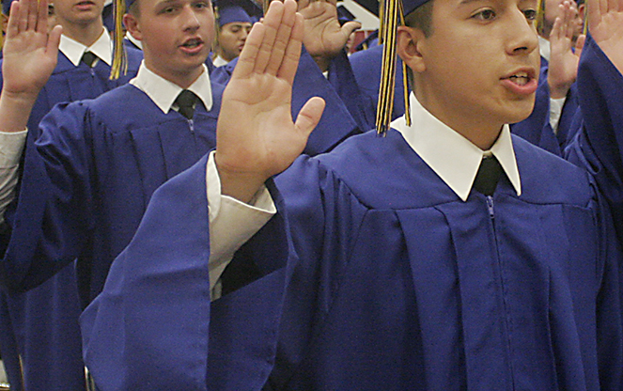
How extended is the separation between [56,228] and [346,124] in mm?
929

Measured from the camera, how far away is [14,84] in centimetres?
286

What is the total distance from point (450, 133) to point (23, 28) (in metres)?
1.57

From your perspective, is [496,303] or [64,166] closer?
[496,303]

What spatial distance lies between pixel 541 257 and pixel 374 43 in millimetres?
3359

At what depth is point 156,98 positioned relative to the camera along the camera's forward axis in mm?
3228

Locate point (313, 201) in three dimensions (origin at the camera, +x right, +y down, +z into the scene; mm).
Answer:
(4, 11, 1751)

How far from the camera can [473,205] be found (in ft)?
6.00

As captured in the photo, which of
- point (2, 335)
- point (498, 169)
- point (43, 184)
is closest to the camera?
point (498, 169)

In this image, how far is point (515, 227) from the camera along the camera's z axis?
183 centimetres

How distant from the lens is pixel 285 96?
1637mm

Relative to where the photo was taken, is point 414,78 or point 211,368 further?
point 414,78

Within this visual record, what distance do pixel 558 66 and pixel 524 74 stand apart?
1.61m

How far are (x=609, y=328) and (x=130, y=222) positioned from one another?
5.31 feet

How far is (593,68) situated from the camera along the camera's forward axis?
2008 mm

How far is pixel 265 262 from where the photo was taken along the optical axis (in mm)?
1618

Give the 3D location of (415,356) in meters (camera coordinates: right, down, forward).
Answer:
(0.19, 0.29, 1.80)

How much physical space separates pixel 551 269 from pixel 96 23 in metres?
3.10

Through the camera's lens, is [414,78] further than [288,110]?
Yes

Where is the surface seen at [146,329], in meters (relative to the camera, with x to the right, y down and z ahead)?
(-0.25, 0.20, 1.52)

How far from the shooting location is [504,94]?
1848mm

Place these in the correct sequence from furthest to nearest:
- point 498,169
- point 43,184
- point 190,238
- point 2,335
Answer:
point 2,335 > point 43,184 > point 498,169 > point 190,238

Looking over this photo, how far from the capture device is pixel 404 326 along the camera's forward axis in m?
1.79
